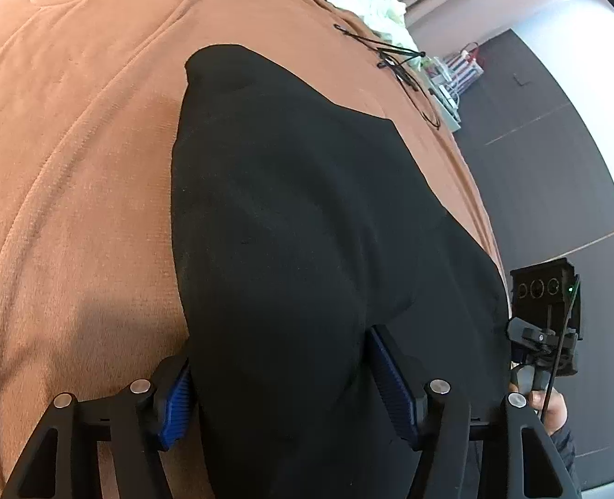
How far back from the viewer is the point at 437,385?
77mm

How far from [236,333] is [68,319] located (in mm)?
64

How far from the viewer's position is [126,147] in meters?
0.11

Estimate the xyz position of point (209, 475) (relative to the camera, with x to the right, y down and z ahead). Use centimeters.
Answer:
(-3.8, 9.3, 8.5)

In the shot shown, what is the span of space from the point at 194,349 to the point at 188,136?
0.293ft

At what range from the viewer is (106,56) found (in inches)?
4.31

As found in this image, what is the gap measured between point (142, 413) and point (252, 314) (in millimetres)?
46

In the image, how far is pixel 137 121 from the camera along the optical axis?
117mm

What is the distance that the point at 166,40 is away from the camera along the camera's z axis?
14.4 centimetres

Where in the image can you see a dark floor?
(553, 191)

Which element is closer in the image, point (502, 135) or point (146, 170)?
point (146, 170)

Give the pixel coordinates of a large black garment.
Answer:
(295, 220)

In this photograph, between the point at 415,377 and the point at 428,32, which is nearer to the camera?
the point at 415,377

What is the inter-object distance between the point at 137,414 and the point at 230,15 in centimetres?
31.7

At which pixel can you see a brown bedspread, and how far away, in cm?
[53, 174], 8.1 cm

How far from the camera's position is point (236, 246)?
93mm

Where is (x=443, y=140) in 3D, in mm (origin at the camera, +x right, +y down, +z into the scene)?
(291, -229, 525)

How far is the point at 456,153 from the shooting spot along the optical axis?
23.66 inches

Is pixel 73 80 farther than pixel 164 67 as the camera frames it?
No

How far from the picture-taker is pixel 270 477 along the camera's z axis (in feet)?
0.27
